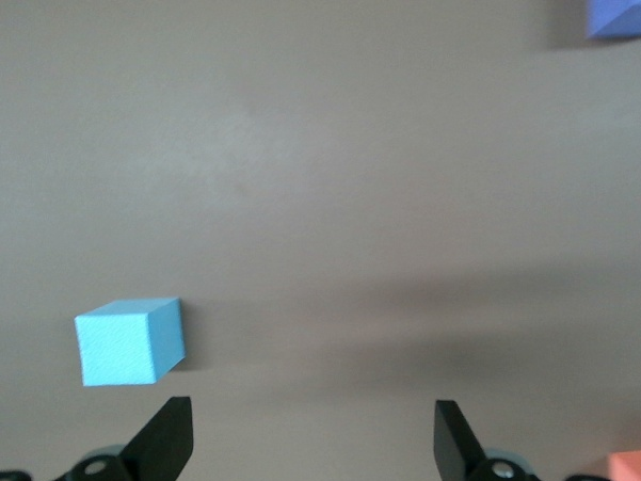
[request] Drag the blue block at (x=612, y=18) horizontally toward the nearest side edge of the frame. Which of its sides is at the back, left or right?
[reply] left
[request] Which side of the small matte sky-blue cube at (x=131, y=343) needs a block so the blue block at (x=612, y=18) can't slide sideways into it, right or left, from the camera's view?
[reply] right
